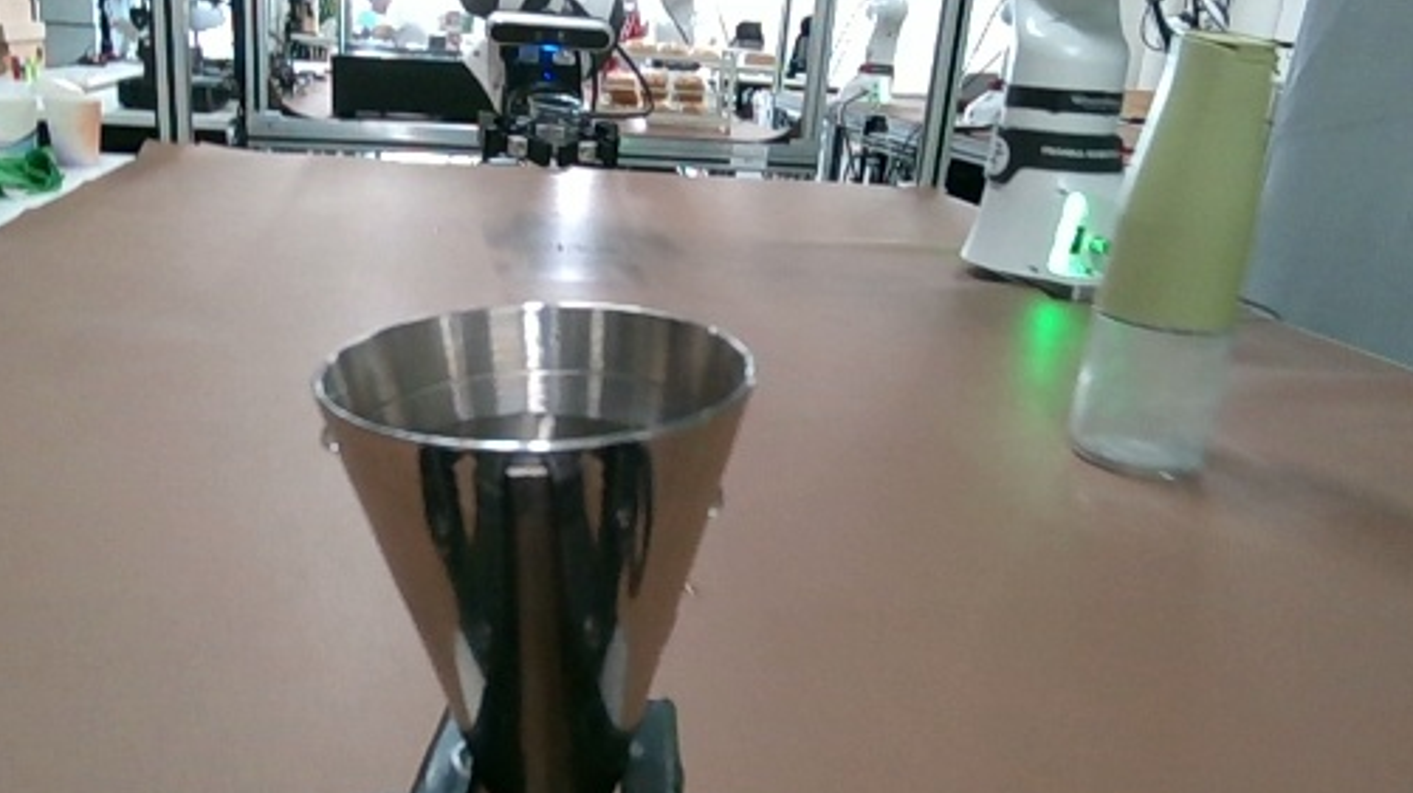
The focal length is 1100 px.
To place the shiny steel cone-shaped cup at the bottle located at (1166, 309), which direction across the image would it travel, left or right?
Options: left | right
right

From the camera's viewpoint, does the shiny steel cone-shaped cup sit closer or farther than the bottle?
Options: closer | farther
closer

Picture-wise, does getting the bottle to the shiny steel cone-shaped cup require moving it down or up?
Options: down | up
down

